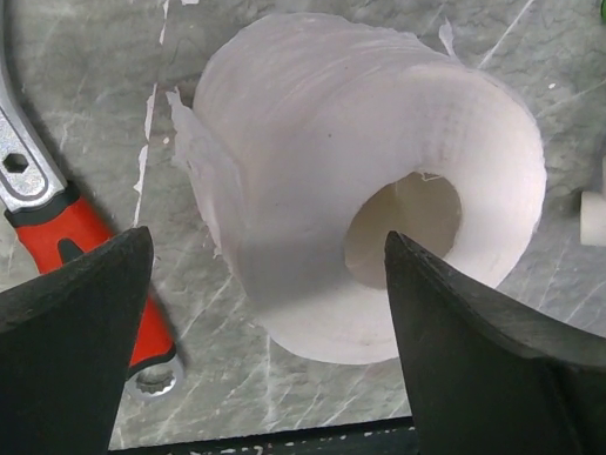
[request] quick check: the roll at (355, 167) left or right of the tool tip
Reply in plain English.
[reply] Pretty sure it's right.
[request] Along the approach axis only, how far from the fingertips to the roll at (355, 167)? Reply in plain English.
[reply] Roughly 8 mm ahead of the tips.
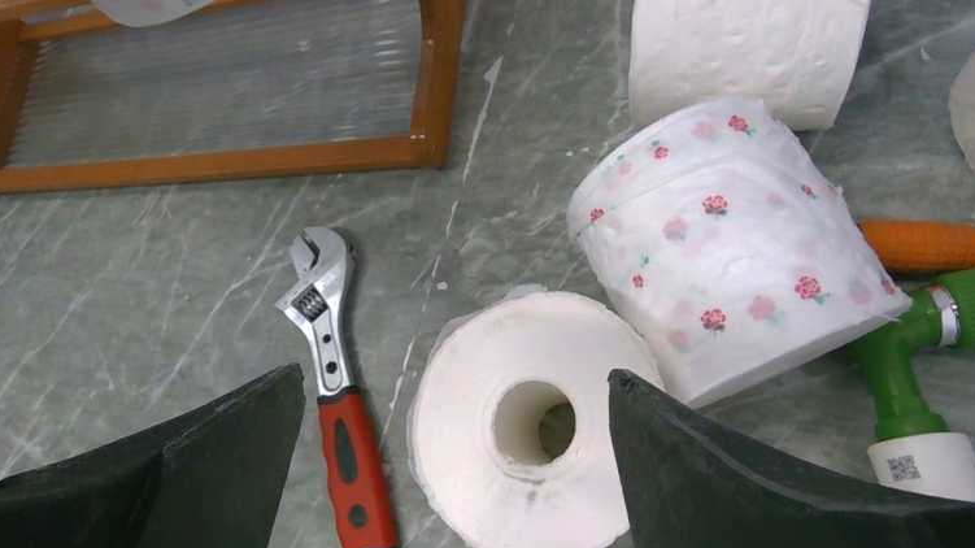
[request] quick check: the printed roll at (731, 248) left or right of the tool tip
Reply in plain English.
[reply] Pretty sure it's right.
[request] Along the approach axis only, how far from the fingertips to the printed roll at (731, 248)? Reply in plain English.
[reply] Roughly 84 mm ahead of the tips.
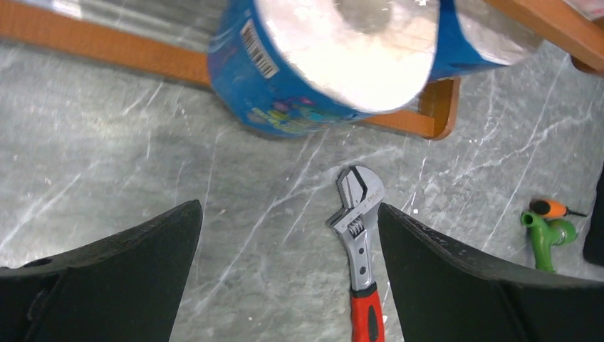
[request] quick check: the red-handled wrench at (360, 214) left or right of the tool tip
Reply in plain English.
[reply] Pretty sure it's right.
[request] Along the approach axis only, how far from the fingertips to the red-handled wrench at (360, 214)? Reply in plain English.
[reply] Roughly 75 mm ahead of the tips.
